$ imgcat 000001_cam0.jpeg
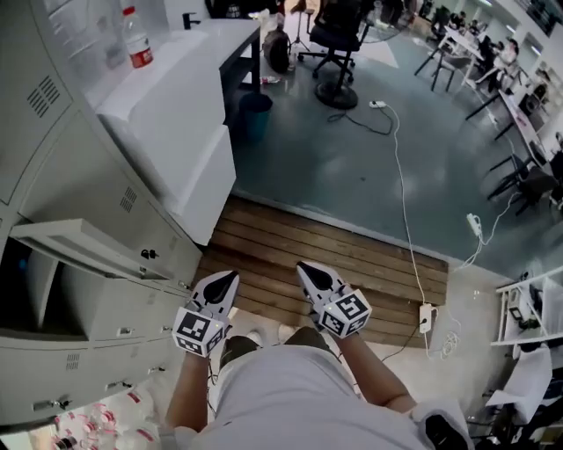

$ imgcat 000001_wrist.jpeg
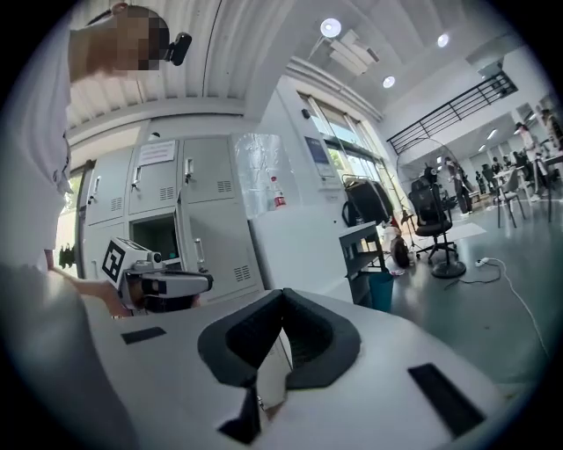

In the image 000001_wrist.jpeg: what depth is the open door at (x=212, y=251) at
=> About 55.2 cm from the camera.
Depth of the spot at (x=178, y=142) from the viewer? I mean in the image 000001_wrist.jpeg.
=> The camera is 57.0 cm from the spot at (x=178, y=142).
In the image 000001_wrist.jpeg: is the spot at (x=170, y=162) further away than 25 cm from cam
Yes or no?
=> yes
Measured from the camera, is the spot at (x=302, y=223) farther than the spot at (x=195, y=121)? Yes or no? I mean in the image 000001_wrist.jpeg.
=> no
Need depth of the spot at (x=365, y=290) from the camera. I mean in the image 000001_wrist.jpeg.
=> I'd say 103.5 cm.
